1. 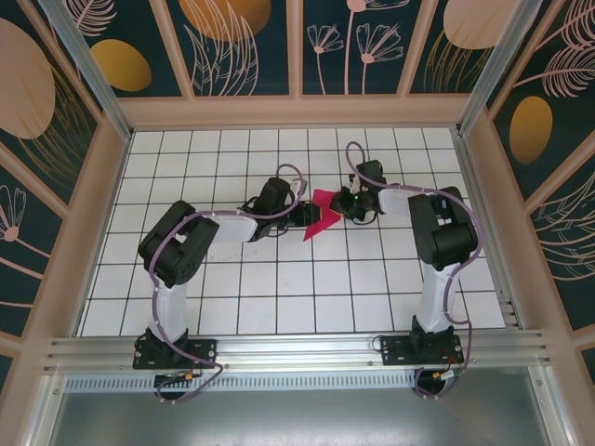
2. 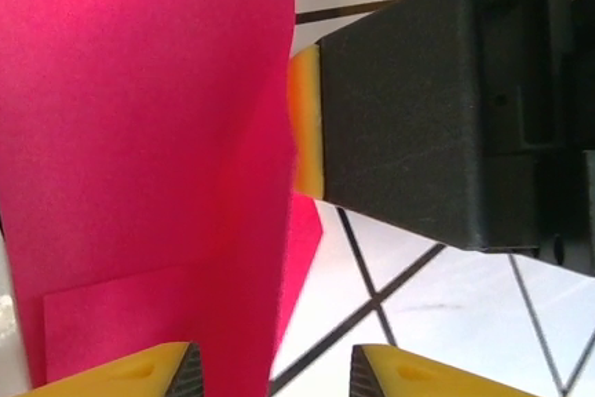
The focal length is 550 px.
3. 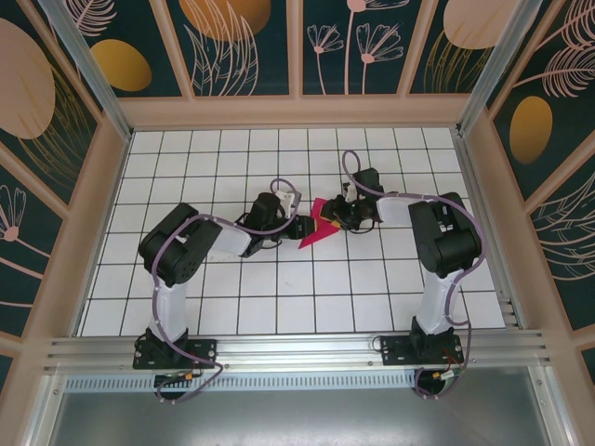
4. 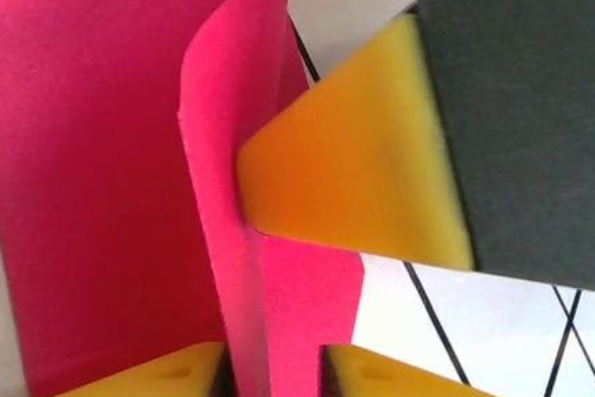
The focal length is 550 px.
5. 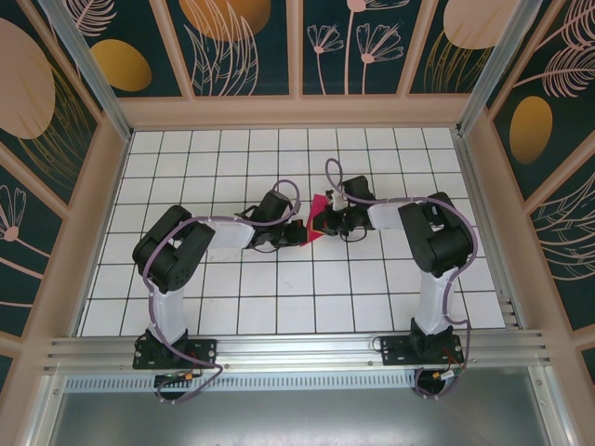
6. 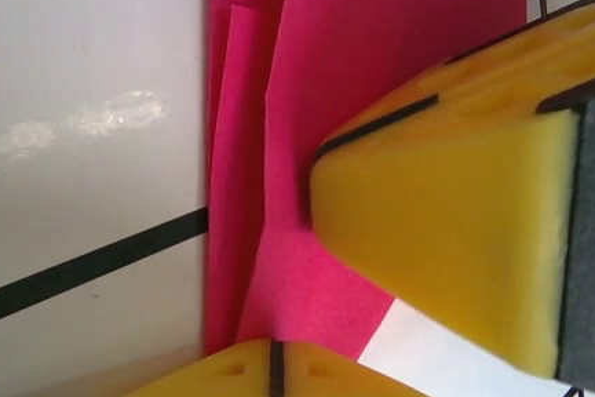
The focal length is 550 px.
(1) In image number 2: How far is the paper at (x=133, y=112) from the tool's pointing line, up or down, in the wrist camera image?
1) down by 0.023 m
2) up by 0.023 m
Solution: 2
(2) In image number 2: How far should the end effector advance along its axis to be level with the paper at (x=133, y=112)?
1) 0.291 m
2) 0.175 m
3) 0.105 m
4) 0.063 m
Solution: 4
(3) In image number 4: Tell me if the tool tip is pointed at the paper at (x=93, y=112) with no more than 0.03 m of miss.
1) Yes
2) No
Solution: 2
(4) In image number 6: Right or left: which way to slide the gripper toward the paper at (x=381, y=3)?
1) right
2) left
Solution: 1
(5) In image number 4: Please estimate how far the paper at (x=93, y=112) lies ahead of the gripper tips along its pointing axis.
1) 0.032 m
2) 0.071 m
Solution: 1
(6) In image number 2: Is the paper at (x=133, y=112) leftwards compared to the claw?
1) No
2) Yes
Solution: 2
